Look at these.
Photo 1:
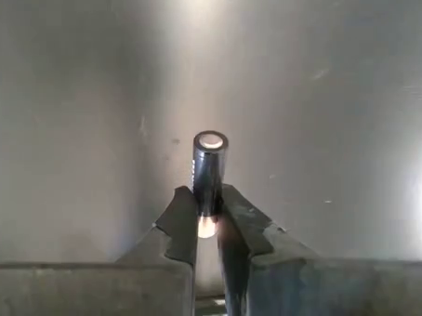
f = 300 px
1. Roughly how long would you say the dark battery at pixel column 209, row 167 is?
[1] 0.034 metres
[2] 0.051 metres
1
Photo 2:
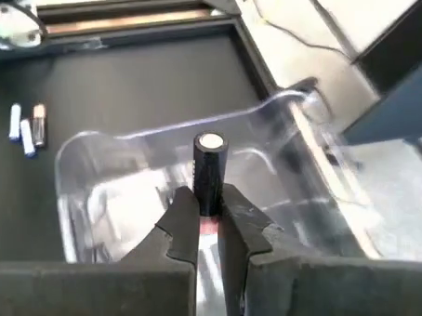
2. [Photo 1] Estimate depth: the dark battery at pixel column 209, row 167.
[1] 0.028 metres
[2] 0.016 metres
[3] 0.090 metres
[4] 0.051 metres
3
